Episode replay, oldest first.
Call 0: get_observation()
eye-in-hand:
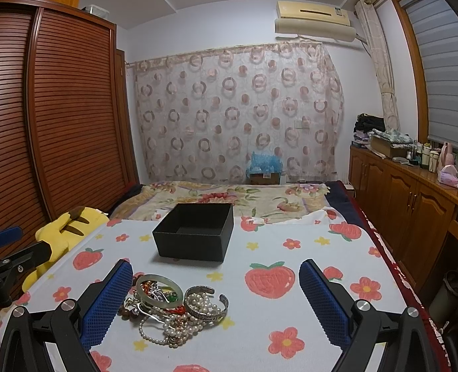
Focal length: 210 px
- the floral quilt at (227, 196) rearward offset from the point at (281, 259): 104 cm
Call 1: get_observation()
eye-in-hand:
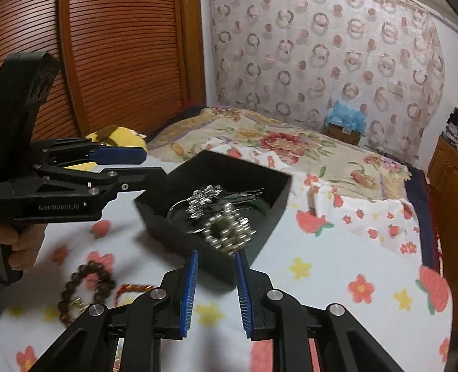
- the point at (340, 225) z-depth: 56 cm
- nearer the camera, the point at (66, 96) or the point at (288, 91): the point at (66, 96)
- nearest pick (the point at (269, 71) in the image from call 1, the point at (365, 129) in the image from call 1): the point at (365, 129) in the image from call 1
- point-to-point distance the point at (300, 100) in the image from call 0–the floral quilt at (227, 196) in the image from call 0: 136 cm
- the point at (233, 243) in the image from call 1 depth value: 20 cm
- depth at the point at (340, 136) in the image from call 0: 198 cm
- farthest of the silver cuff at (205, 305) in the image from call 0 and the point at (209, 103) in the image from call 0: the point at (209, 103) in the image from call 0
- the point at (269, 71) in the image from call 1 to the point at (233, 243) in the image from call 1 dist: 200 cm
